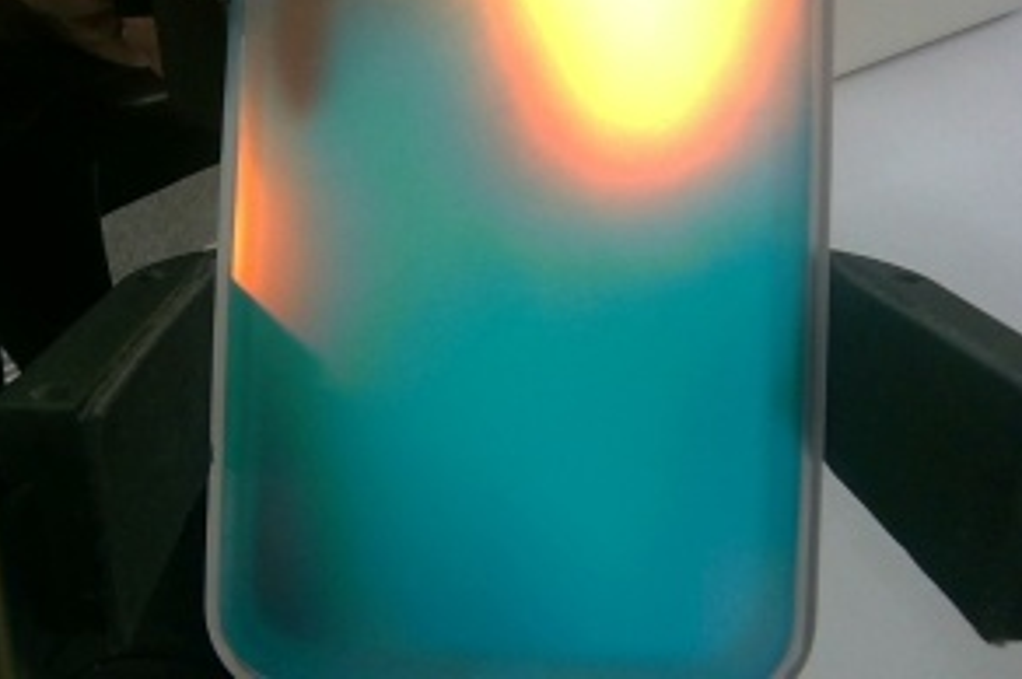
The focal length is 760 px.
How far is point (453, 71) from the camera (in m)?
0.086
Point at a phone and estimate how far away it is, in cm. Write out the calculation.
Location: (523, 236)
Edge pixels: (220, 252), (822, 263)
Apparent size = sqrt((822 - 220)^2 + (263 - 252)^2) = 602 px
Real size ≈ 6.7 cm
Distance from the camera = focal length * real size / apparent size = 760 * 6.7 / 602 = 8.5 cm
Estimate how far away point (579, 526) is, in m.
0.082
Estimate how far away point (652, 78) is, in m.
0.085
